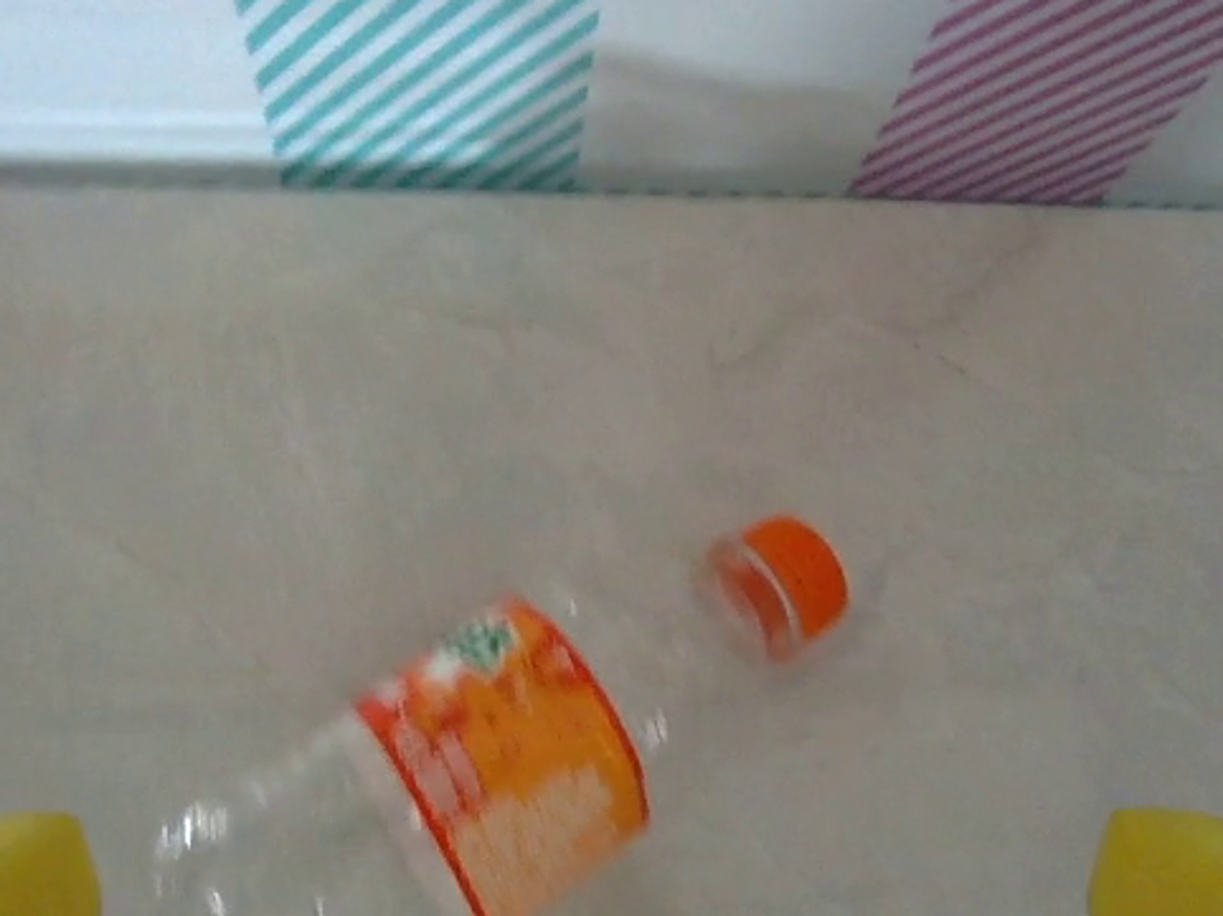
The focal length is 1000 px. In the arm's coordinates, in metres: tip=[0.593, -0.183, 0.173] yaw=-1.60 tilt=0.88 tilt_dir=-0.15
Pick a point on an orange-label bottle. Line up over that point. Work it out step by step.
Orange-label bottle: at (501, 732)
Going straight down, the gripper lands at: (519, 894)
Gap right in the image ≈ -0.005 m
Gap up in the image ≈ 0.027 m
Image right, in the arm's axes = (cos(yaw), sin(yaw)) = (cos(-1.60), sin(-1.60)) = (-0.029, -1.000)
Image up, in the arm's axes = (-sin(yaw), cos(yaw)) = (1.000, -0.029)
Move = gap right × image right + gap up × image up = -0.005 × (-0.029, -1.000) + 0.027 × (1.000, -0.029) = (0.027, 0.004) m
Goal = tip + move = (0.593, -0.183) + (0.027, 0.004) = (0.620, -0.179) m
Length of the move = √(0.027² + 0.004²) = 0.027 m
Lined up already (within 0.02 m)? 0.027 ≥ 0.02, so no
